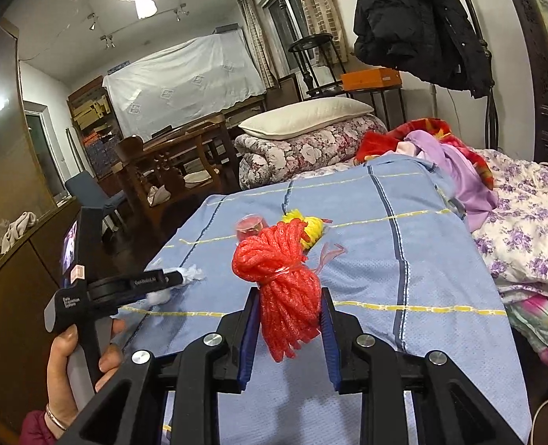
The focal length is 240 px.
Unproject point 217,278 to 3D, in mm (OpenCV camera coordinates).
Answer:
(-74, 71, 300)

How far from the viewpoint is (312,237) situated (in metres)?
0.271

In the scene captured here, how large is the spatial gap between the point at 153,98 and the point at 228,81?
1.004 metres

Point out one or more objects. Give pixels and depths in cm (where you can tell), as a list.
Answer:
- pillow (304, 114): 111.8 cm
- rolled floral quilt (308, 147): 107.1 cm
- black jacket (419, 25)
- bedspread (427, 261): 20.1 cm

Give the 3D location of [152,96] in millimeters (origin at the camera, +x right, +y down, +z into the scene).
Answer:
(-1549, -1585, 2461)

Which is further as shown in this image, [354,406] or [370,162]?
[370,162]

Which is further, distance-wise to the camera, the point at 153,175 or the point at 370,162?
the point at 153,175

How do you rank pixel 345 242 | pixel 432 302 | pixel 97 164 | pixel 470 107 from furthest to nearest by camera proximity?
1. pixel 97 164
2. pixel 470 107
3. pixel 345 242
4. pixel 432 302

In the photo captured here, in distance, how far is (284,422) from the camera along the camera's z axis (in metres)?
0.124

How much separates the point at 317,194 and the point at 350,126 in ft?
3.079

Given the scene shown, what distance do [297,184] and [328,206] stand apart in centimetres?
13.7

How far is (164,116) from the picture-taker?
2623mm

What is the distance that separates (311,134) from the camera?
110.1cm

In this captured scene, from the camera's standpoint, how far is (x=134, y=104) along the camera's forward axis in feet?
7.855

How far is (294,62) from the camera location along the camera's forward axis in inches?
92.04

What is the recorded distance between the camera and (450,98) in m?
0.934

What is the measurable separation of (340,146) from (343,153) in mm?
36

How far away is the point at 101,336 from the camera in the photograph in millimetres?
164
